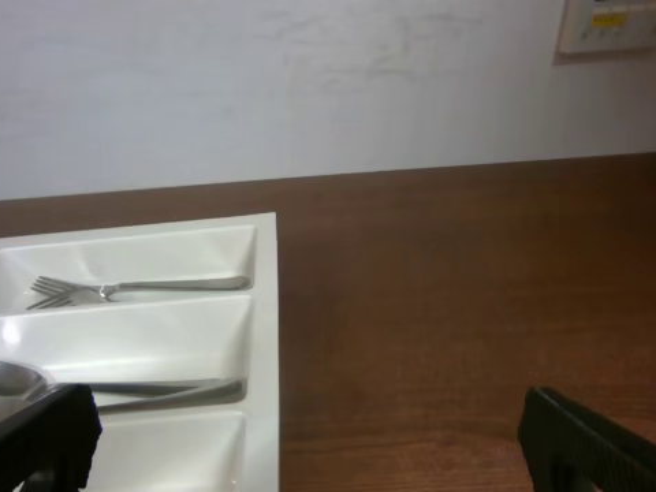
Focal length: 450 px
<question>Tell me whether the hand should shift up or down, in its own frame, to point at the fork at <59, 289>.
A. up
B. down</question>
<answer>B. down</answer>
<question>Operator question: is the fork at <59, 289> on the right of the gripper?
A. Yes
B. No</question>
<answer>B. No</answer>
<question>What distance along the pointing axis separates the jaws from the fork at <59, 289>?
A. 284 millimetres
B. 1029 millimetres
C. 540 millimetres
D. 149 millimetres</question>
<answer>A. 284 millimetres</answer>
